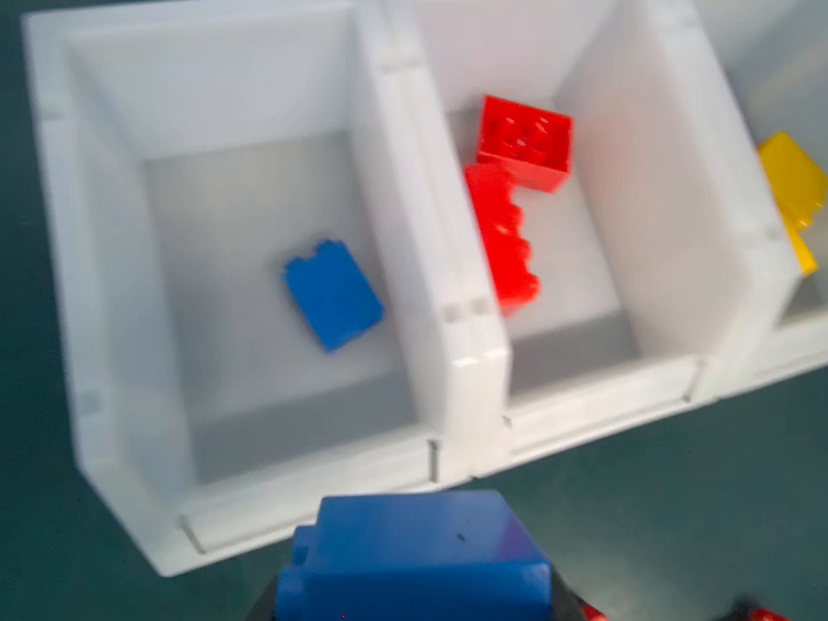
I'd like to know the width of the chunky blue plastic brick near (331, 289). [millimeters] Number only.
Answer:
31
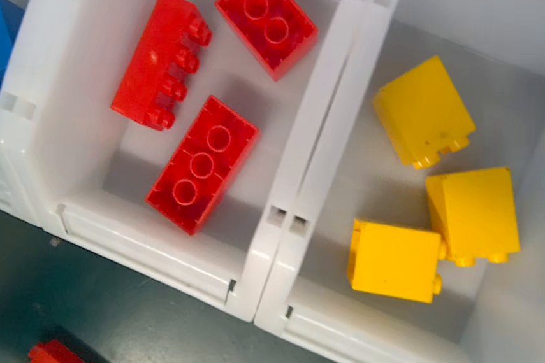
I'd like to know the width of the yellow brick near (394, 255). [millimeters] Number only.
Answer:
42
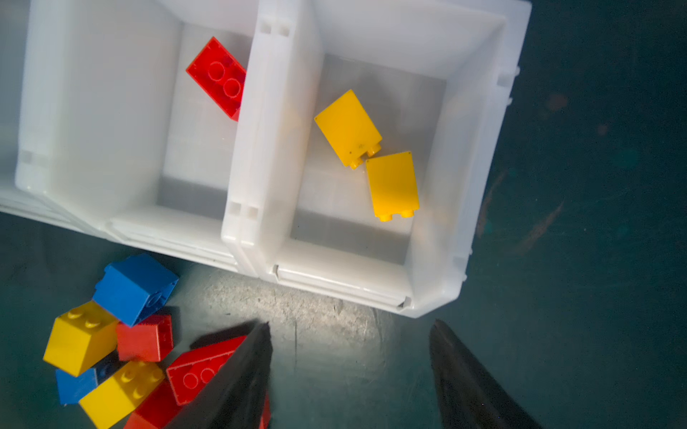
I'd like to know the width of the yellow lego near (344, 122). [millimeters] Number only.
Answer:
32
